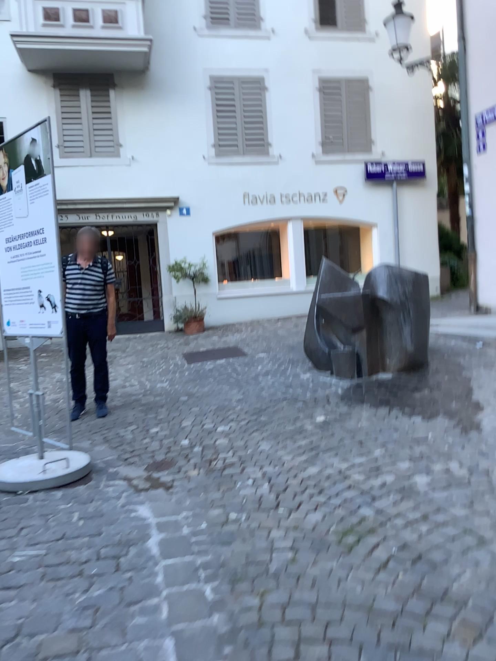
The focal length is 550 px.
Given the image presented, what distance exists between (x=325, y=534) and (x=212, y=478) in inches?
40.7

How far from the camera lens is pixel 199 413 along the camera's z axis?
483 centimetres

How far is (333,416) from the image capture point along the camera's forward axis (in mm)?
4297

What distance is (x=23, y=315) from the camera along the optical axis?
3.79 m

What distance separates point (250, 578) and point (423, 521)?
2.92ft

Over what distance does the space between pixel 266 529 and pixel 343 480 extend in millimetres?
657

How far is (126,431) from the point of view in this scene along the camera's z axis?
4570mm

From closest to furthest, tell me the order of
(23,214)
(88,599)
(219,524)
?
(88,599) < (219,524) < (23,214)

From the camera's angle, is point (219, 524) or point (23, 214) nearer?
point (219, 524)

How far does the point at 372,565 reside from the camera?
7.45ft

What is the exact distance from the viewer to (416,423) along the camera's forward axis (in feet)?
12.8

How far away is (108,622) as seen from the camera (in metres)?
2.02

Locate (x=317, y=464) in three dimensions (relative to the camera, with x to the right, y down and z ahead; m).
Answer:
(0.44, 0.87, 3.38)

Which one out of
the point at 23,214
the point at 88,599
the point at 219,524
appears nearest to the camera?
the point at 88,599

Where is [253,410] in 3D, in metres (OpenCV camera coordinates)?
(0.05, 0.75, 4.68)

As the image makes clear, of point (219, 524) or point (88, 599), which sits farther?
point (219, 524)

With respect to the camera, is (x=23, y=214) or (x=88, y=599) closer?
(x=88, y=599)

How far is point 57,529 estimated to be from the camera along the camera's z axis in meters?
2.82

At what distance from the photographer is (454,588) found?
2055 mm

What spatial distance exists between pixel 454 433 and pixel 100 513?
2295mm

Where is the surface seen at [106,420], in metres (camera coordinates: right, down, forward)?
(-1.27, 0.88, 4.91)

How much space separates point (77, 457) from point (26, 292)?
47.2 inches

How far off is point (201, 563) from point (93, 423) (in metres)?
2.70
